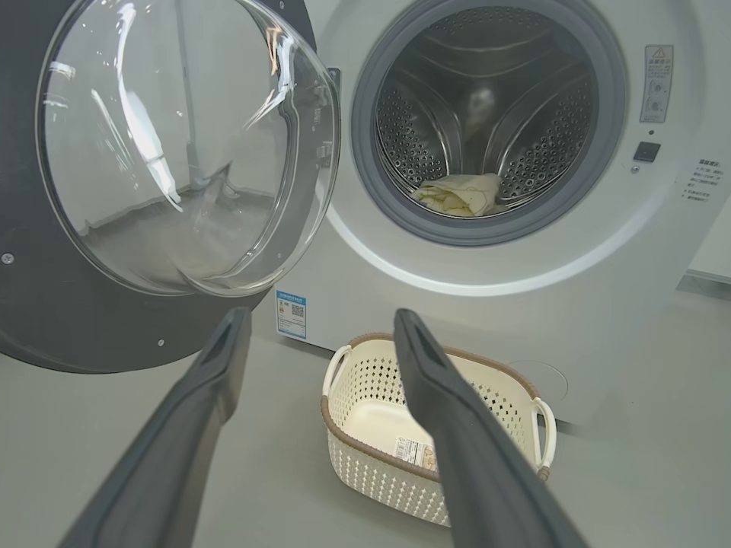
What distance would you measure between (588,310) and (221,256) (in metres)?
0.51

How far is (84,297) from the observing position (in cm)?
27.7

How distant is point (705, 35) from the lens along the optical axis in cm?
38.6

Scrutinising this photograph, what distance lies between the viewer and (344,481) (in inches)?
21.02

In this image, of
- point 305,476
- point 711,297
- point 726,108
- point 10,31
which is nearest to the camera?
point 10,31

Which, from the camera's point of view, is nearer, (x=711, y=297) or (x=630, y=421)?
(x=630, y=421)

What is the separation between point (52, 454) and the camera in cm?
54.3

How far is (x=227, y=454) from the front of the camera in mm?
585

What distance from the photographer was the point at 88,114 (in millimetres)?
233

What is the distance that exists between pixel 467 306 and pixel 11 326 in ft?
1.86

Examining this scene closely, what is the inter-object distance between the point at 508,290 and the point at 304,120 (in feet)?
1.28

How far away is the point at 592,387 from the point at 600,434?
5.48 inches

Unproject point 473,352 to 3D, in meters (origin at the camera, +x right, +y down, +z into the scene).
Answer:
(0.181, 0.133, 0.664)

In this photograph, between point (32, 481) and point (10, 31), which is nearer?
point (10, 31)

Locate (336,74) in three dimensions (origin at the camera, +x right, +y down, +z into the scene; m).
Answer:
(-0.041, -0.279, 0.510)

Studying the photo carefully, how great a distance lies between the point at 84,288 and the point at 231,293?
0.393 feet

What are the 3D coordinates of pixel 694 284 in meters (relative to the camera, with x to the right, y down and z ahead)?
(0.990, 0.030, 1.211)

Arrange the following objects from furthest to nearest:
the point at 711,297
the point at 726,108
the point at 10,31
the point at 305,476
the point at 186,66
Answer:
the point at 711,297
the point at 305,476
the point at 726,108
the point at 186,66
the point at 10,31

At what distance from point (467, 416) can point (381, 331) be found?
0.64 m

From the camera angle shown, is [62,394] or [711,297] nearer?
[62,394]

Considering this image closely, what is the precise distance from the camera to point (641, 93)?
1.438 ft

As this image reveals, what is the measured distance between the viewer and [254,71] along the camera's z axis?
0.34 m

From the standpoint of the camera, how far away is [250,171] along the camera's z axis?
391 mm
